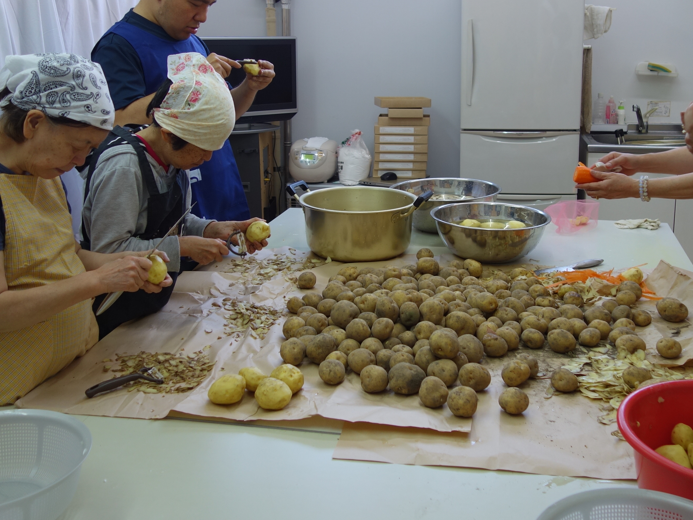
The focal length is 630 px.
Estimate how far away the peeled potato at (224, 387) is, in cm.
130.2
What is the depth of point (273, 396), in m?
1.29
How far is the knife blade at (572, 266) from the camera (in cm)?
216.0
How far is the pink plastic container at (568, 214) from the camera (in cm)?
269.9
